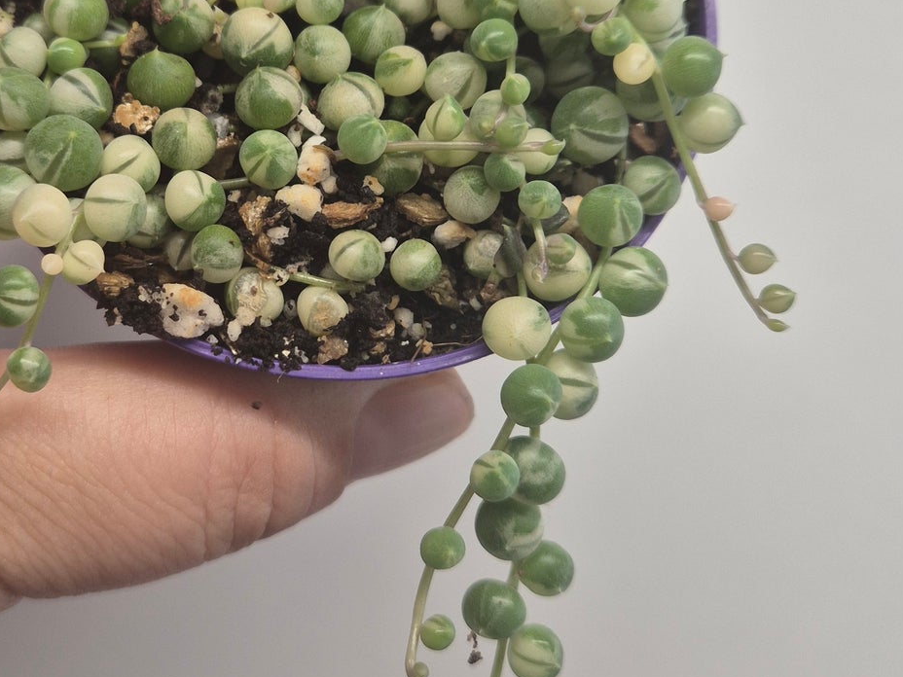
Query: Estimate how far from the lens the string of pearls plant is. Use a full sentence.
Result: The range from the camera to the string of pearls plant is 14.6 cm.
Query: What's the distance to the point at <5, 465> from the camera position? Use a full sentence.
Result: The depth of the point at <5, 465> is 15.5 cm.
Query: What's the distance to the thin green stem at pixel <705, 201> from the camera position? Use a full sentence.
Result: The camera sees the thin green stem at pixel <705, 201> at a depth of 13.7 cm.
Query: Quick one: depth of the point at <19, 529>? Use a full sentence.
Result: Seen from the camera, the point at <19, 529> lies at a depth of 15.7 cm.
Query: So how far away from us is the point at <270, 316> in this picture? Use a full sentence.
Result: Along the camera's viewing axis, the point at <270, 316> is 14.1 cm out.
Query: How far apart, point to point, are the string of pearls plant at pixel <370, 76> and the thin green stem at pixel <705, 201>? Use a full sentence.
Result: As the crow flies, the string of pearls plant at pixel <370, 76> to the thin green stem at pixel <705, 201> is 3.5 cm.
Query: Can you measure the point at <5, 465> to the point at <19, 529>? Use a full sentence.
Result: In the real scene, the point at <5, 465> and the point at <19, 529> are separated by 0.8 cm, point to point.
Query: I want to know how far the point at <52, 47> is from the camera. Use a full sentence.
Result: From the lens, the point at <52, 47> is about 14.4 cm away.
